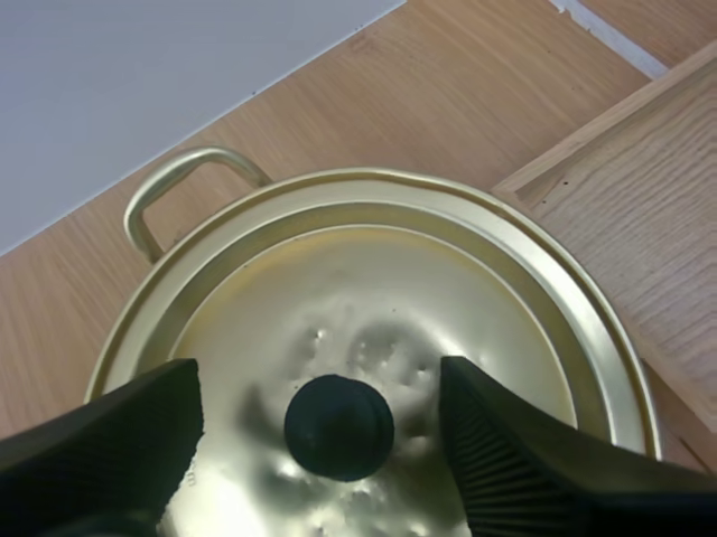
how wide the black knob is? 30 mm
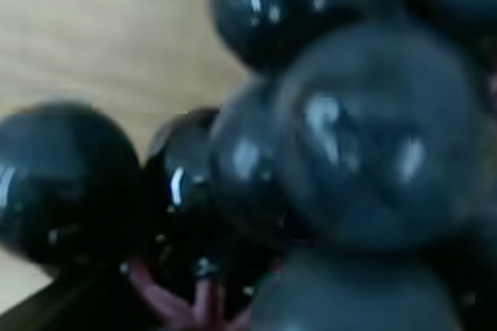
how wide one of the grapes is? 25 mm
